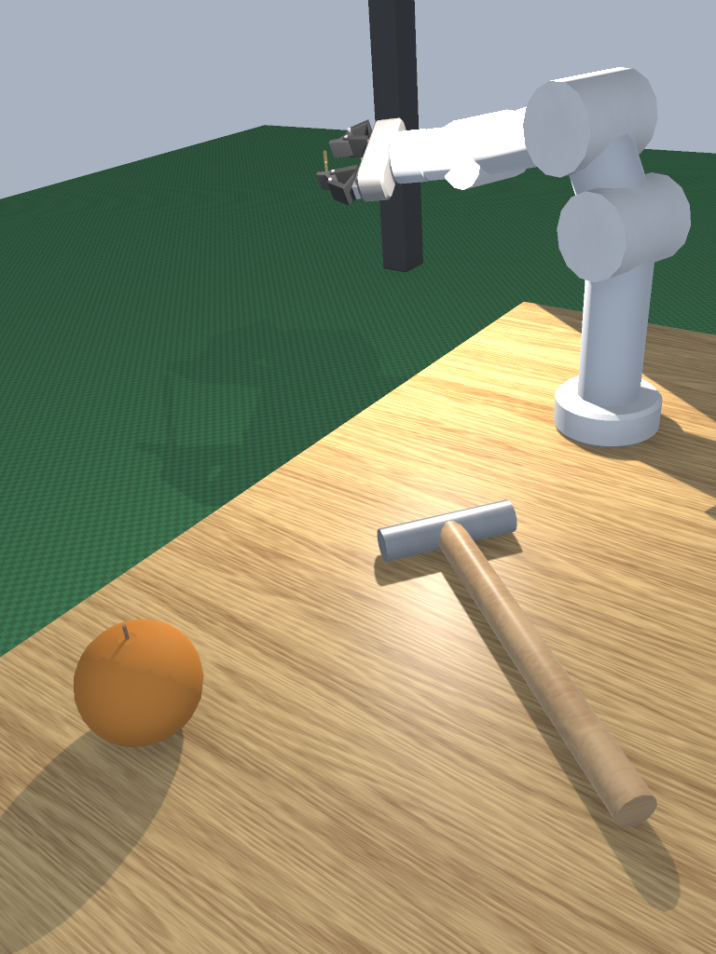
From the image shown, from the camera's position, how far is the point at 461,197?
158.85 inches

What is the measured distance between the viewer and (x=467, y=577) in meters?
0.63

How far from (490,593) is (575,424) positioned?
269 millimetres

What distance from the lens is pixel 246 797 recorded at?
0.51 m

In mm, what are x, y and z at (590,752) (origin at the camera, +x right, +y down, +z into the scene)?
(131, 155, 488)

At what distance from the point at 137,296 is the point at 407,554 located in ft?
8.95

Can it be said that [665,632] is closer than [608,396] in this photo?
Yes

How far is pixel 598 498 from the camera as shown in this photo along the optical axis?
2.435ft

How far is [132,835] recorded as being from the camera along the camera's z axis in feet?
1.61

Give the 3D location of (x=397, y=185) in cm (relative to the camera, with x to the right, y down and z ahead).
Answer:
(13.9, -102.3, 303.2)

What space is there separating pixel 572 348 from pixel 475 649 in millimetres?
521

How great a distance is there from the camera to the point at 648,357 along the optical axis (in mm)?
975

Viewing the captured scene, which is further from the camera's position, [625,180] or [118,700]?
[625,180]

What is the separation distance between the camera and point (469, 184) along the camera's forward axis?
1.00 m

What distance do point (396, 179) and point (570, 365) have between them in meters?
0.32

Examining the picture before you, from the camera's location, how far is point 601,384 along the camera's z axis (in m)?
0.80

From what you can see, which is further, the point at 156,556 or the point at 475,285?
the point at 475,285
